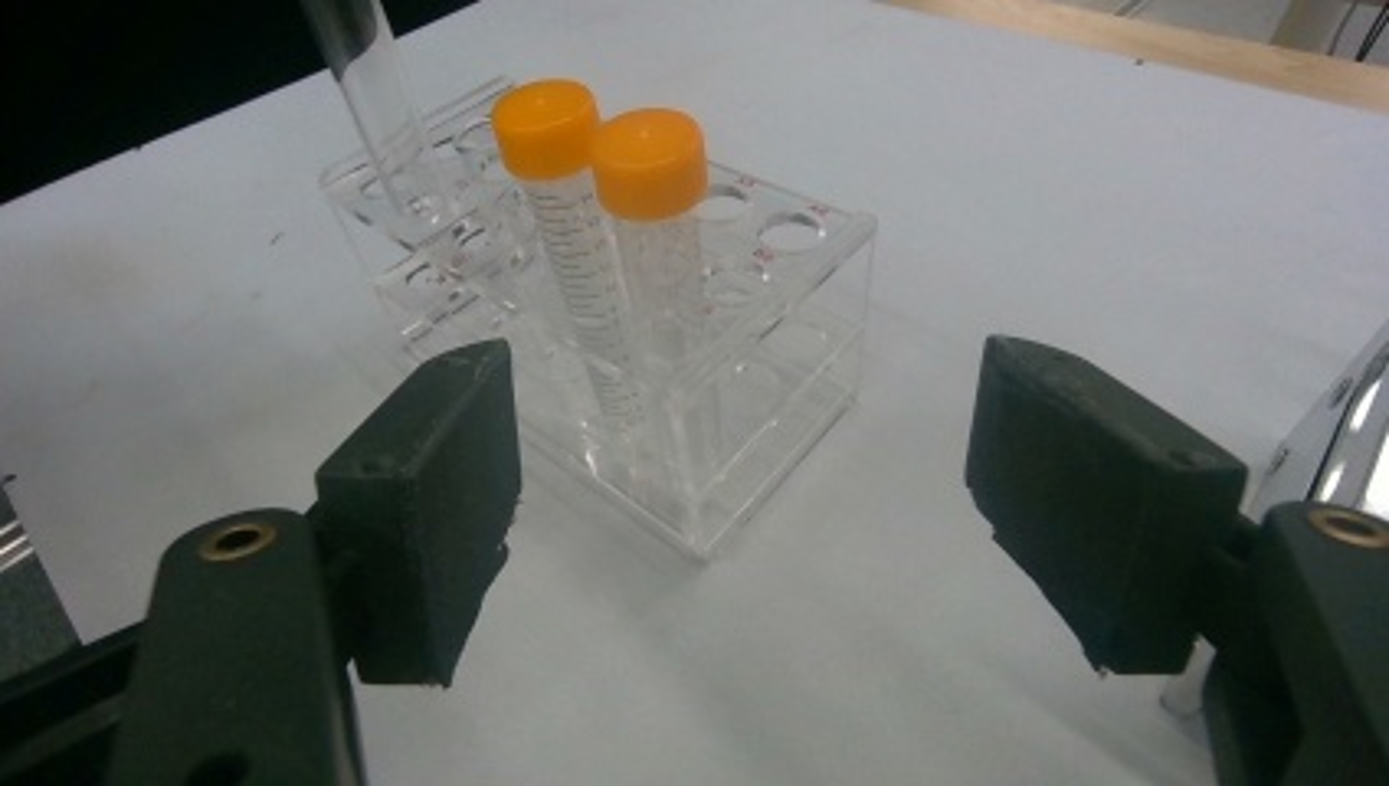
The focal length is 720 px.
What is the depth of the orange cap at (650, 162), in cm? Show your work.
Physical size ~ 2.1 cm
Edge pixels: (650, 109), (650, 221)
Size in pixels = 221 - 109 = 112 px
Depth = focal length * physical size / size in pixels = 720 * 2.1 / 112 = 13.5 cm
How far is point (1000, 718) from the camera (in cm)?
17.1
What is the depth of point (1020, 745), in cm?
16.7
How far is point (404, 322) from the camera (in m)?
0.28
